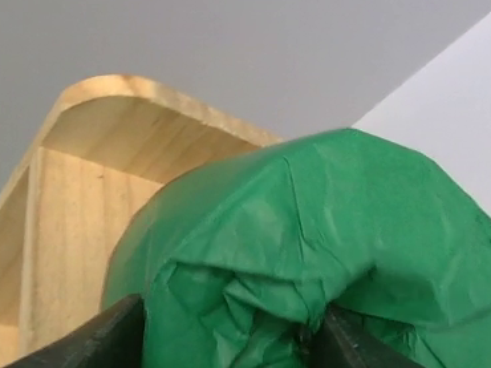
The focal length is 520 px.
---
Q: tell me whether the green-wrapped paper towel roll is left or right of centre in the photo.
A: right
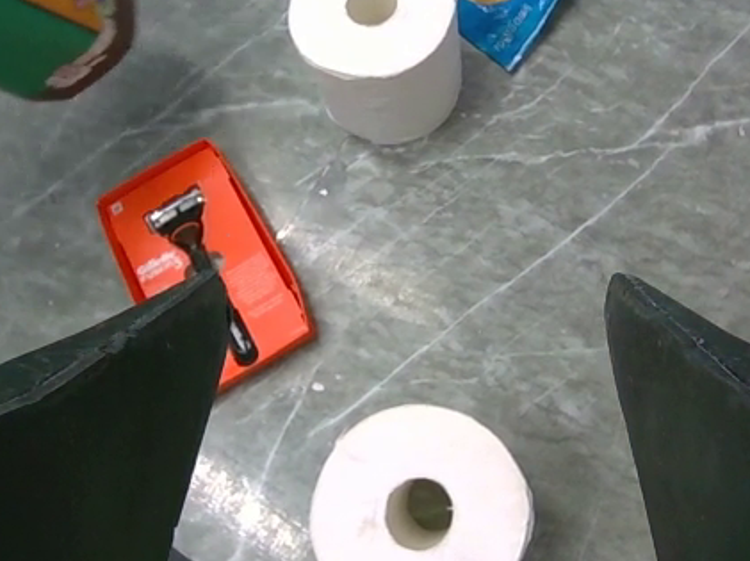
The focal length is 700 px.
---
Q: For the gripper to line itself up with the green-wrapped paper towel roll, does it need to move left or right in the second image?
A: left
